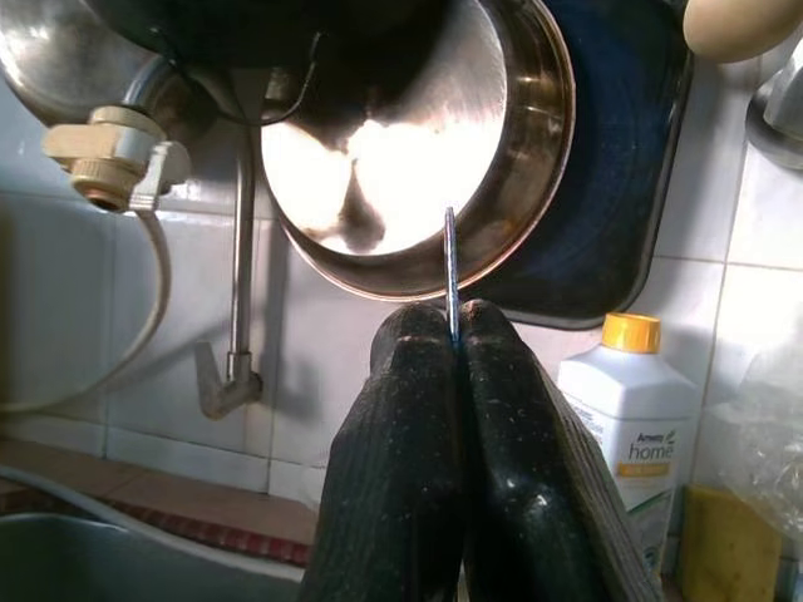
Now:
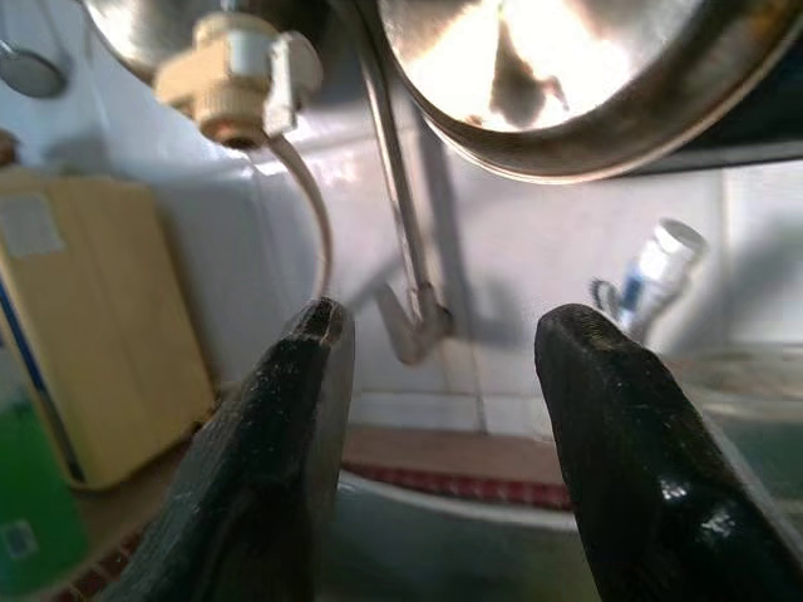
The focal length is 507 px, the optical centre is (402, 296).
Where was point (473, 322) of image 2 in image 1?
[279, 393]
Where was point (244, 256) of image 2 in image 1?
[78, 284]
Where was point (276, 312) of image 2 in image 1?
[96, 345]
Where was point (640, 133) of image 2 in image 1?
[423, 278]
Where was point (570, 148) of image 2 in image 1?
[374, 274]
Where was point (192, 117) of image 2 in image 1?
[69, 172]
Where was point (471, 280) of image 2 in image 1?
[285, 356]
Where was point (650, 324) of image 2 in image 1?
hidden
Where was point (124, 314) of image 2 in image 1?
out of view
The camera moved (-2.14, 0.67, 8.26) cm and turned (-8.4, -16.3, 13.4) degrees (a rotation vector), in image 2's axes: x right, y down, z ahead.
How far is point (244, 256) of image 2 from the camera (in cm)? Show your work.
In image 1: (78, 284)
Lens distortion: small
Corrected for the turn = (78, 284) rotated by (8.4, 16.3, -13.4) degrees = (249, 267)
Disparity in y = 267 − 256 = 11 px
Pixels from centre = 267 − 296 = -29 px
Depth = (focal length × move down − pixels from centre × move ahead) / disparity = (507 × 0.67 − (-29) × 8.26) / 11 = (339.69 − (-239.54)) / 11 = 579.23 / 11 = 52.7 cm
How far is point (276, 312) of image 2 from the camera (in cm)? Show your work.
In image 1: (96, 345)
Lens distortion: small
Corrected for the turn = (96, 345) rotated by (8.4, 16.3, -13.4) degrees = (278, 315)
Disparity in y = 315 − 312 = 3 px, too small to triangulate
Estimated depth ≈ 52.3 cm
